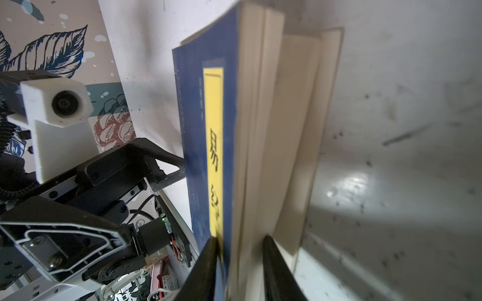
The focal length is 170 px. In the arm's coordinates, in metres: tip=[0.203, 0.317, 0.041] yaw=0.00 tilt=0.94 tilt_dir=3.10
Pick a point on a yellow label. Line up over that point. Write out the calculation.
Yellow label: pixel (213, 73)
Going straight down, the gripper lands at: (272, 219)
Error right in the picture ≈ -0.011 m
Error up in the picture ≈ 0.082 m
Picture right, in the arm's axes = (cos(yaw), sin(yaw)) = (cos(0.00), sin(0.00)) = (1.000, 0.000)
Picture up, in the arm's axes = (-sin(yaw), cos(yaw)) = (0.000, 1.000)
Move = error right × picture right + error up × picture up = -0.011 × (1.000, 0.000) + 0.082 × (0.000, 1.000) = (-0.011, 0.082) m
New position = tip + move = (0.203, 0.317) + (-0.011, 0.082) = (0.192, 0.399) m
Distance to move = √((-0.011)² + 0.082²) = 0.083 m
Lined up to begin with (within 0.02 m)? 0.083 ≥ 0.02, so no
